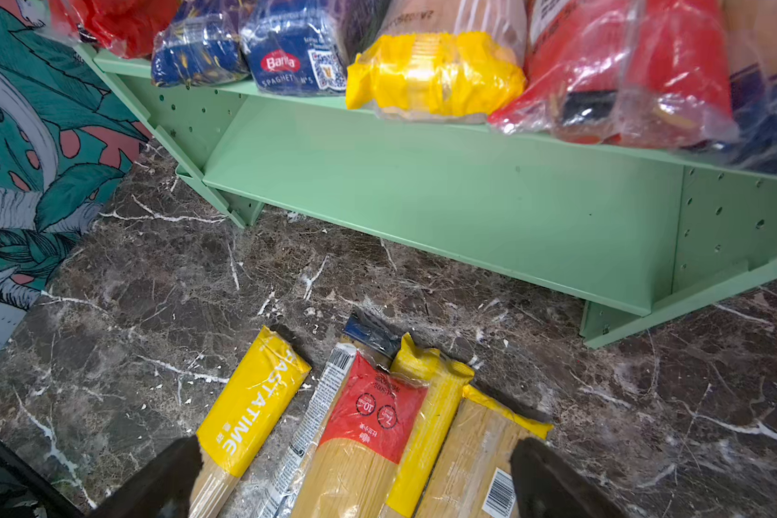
If someone named the wrong side of the red-ended spaghetti pack seen at x=626, y=62 for the yellow-ended pack seen at x=262, y=387 from the camera's view, which side would the error say: left or right?
(a) left (b) right

(b)

With pixel x growing to the right, is the x of the red-ended spaghetti pack seen at x=626, y=62 minus the x of the yellow-ended pack seen at x=262, y=387 positive or negative?
(a) positive (b) negative

(a)

Is it correct to say that the red-ended spaghetti pack seen at x=626, y=62 sits farther from the camera than the yellow-ended pack seen at x=262, y=387?
(a) no (b) yes

(a)

A robot reported the yellow-ended pack seen at x=262, y=387 as the less distant object compared with the red-ended spaghetti pack seen at x=626, y=62. Was that report accurate?
(a) no (b) yes

(a)

